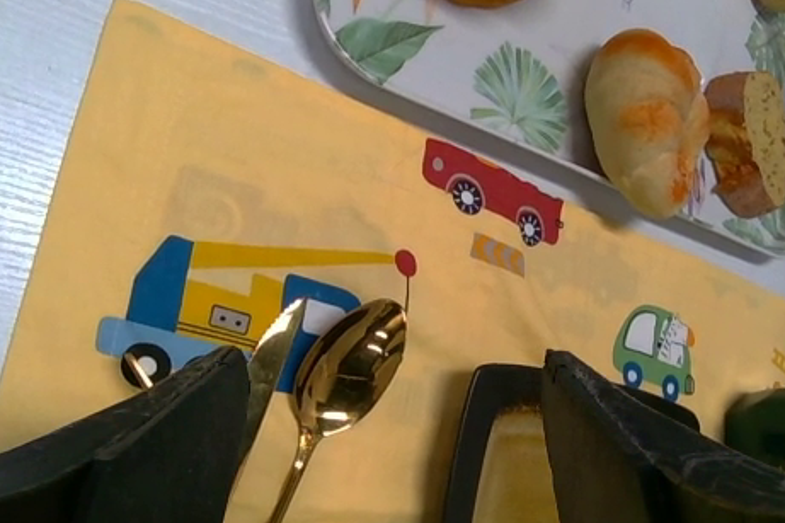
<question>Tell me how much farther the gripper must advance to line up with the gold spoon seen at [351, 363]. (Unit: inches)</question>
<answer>2.8 in</answer>
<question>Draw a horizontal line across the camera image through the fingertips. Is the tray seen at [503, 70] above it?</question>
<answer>yes</answer>
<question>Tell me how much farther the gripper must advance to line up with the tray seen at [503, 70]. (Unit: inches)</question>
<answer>9.8 in</answer>
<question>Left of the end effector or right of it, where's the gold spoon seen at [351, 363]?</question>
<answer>left</answer>
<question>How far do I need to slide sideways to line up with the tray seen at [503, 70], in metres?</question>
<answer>right: 0.052 m</answer>
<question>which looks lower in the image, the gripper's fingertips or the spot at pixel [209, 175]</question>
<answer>the gripper's fingertips</answer>
